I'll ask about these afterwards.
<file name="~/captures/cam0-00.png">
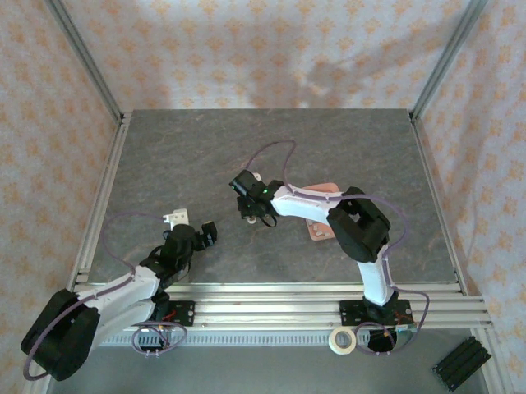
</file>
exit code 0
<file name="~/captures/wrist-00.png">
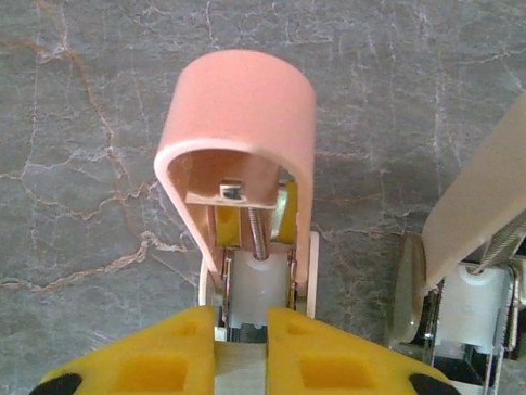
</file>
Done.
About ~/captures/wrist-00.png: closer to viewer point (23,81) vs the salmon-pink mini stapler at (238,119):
the salmon-pink mini stapler at (238,119)
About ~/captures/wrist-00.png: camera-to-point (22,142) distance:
13.0 centimeters
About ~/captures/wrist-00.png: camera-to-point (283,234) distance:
9.4 centimeters
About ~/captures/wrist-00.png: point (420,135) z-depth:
11.7 centimeters
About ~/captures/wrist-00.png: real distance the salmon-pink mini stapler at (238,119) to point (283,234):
4.6 centimeters
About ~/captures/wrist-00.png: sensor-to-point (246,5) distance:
12.0 centimeters
